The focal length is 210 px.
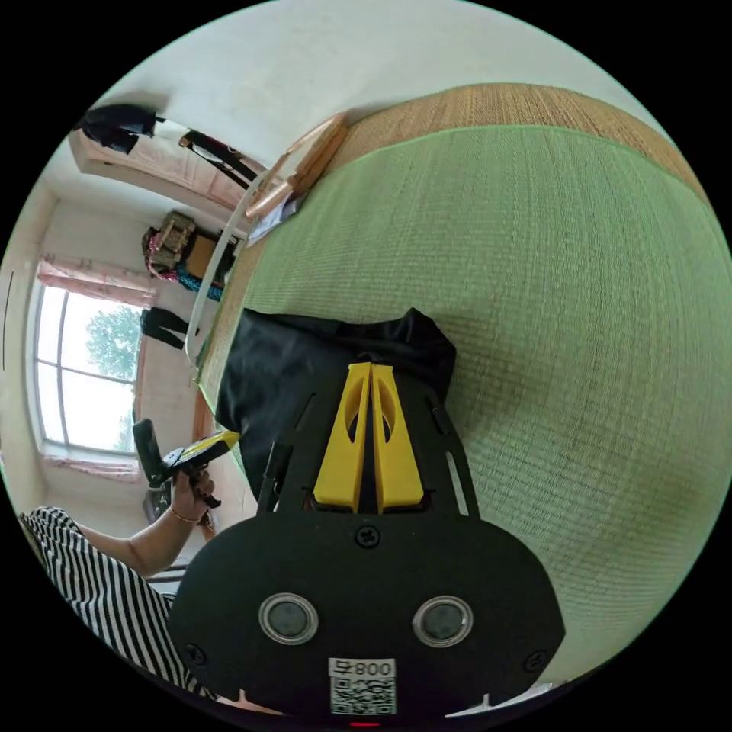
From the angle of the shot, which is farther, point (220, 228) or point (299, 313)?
point (220, 228)

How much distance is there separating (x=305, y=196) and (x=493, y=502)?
943 millimetres

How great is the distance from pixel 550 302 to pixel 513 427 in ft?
0.49

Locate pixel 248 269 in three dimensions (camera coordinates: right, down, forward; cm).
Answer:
(-52.3, -43.6, 76.8)

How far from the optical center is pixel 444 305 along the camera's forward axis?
10.49 inches

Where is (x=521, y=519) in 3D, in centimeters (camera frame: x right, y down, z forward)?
(16.8, 16.4, 16.9)

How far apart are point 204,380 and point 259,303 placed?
1.862ft

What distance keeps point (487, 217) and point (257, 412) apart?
56.5cm

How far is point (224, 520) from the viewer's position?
2.44 m

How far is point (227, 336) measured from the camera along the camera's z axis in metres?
0.75

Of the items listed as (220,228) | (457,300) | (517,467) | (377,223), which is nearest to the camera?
(517,467)

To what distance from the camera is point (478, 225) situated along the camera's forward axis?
0.813 ft

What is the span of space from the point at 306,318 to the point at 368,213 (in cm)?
26.3

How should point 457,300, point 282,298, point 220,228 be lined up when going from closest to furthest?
point 457,300 < point 282,298 < point 220,228

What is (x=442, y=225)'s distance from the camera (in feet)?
0.92

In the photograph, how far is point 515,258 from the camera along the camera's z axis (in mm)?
216

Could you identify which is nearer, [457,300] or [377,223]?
[457,300]

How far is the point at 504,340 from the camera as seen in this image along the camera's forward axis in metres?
0.22

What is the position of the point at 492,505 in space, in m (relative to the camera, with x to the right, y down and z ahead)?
(0.138, 0.151, 0.193)

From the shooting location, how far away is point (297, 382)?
1.181ft

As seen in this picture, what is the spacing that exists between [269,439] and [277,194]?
83.5 centimetres

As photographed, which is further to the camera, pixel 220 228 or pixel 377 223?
pixel 220 228

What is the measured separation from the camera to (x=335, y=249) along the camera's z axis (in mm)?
423
